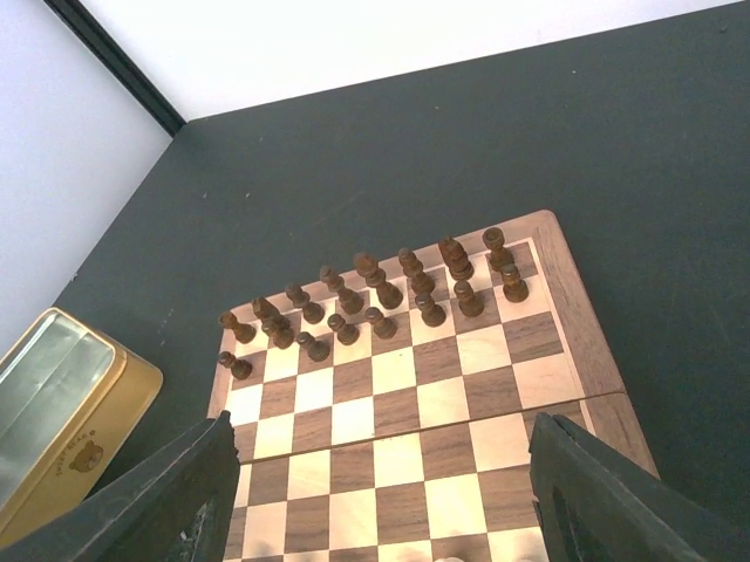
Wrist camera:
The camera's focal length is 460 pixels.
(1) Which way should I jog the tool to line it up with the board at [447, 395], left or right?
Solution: From what I can see, right.
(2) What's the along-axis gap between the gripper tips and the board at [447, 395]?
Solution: Roughly 6.0 inches.
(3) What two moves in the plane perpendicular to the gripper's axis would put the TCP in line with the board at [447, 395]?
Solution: You'd move 1.6 inches to the right and 4.5 inches down.
